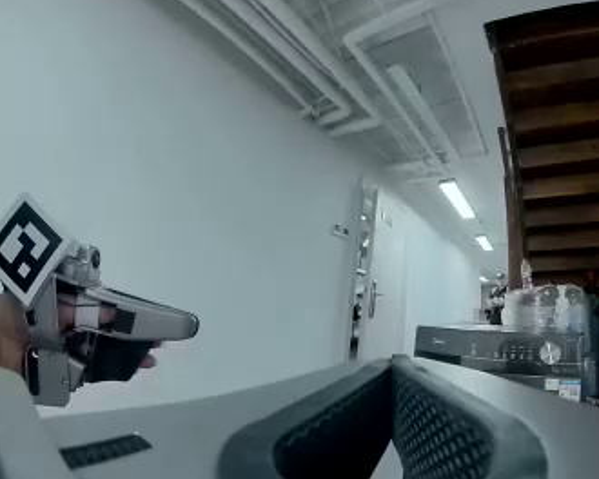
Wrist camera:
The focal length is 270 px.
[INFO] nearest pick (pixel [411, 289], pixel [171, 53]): pixel [171, 53]
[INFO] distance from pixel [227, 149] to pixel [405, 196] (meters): 2.16
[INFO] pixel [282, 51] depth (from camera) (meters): 1.44
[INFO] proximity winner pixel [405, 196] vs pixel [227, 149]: pixel [227, 149]
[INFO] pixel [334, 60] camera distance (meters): 1.44
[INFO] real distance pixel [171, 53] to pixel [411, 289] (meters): 3.04
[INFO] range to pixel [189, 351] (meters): 1.40
